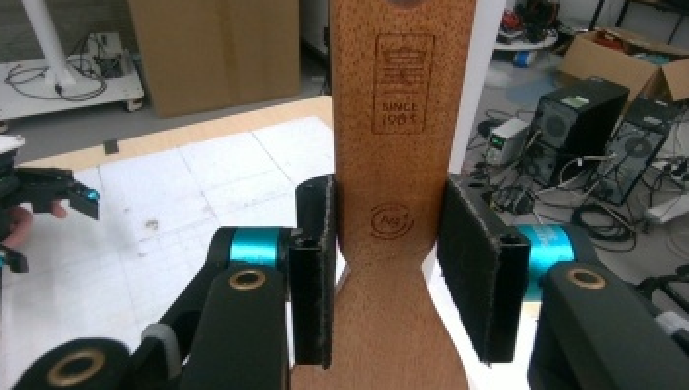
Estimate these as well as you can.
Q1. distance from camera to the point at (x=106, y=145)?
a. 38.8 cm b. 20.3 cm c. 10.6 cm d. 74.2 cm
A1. d

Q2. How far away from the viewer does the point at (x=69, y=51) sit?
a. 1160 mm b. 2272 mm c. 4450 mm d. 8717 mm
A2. b

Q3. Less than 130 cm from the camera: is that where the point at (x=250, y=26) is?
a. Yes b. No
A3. b

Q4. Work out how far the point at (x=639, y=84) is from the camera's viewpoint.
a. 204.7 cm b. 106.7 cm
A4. a

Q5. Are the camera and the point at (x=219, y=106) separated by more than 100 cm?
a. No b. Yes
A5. b

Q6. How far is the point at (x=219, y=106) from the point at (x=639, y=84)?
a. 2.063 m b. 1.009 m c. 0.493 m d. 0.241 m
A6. a

